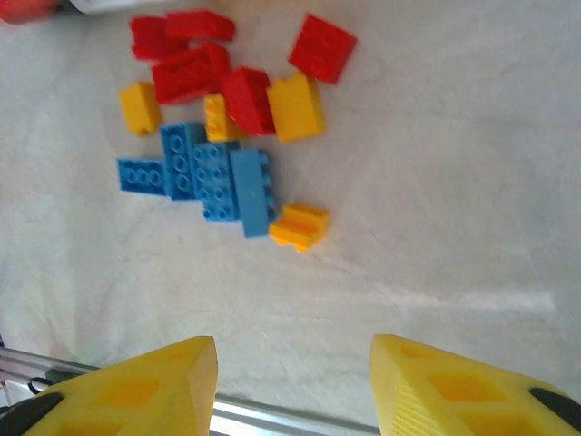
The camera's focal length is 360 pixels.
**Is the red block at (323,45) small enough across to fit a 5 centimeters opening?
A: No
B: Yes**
B

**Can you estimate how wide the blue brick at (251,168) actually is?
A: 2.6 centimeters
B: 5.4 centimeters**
A

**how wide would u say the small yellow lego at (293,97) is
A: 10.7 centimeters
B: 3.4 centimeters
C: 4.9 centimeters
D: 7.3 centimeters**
B

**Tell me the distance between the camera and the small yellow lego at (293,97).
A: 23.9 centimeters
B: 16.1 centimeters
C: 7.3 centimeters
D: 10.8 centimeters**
A

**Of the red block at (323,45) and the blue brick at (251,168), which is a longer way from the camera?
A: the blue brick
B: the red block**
A

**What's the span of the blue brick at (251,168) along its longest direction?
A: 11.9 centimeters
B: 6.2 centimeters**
B

